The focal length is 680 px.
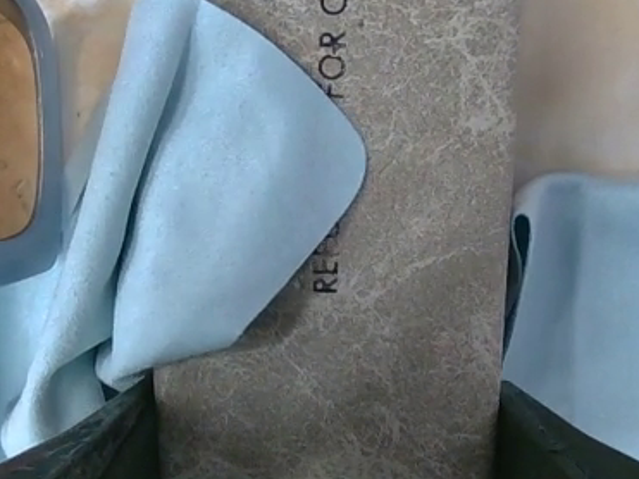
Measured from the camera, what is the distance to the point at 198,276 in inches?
4.62

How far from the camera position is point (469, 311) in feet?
0.391

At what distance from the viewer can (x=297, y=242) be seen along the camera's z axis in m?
0.119

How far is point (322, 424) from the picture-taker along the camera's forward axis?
12.4 cm

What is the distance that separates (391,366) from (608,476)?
0.044 meters

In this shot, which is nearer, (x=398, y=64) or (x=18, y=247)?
(x=398, y=64)

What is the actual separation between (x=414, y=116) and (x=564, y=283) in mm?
59

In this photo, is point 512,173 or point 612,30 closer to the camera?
point 512,173

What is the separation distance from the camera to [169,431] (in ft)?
0.420

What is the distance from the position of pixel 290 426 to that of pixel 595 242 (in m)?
0.079

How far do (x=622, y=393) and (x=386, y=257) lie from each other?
7.2cm

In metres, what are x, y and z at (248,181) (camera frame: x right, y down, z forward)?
(-0.012, -0.009, 0.116)

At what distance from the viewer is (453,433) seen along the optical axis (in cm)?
12.2

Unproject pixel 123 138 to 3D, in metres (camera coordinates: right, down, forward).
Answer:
(-0.033, -0.017, 0.116)

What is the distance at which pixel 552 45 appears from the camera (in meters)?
0.147

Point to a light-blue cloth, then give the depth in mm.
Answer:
(214,176), 116 mm

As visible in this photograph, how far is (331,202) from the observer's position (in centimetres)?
11.8

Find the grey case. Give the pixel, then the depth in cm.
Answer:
[386,226], 11.9 cm
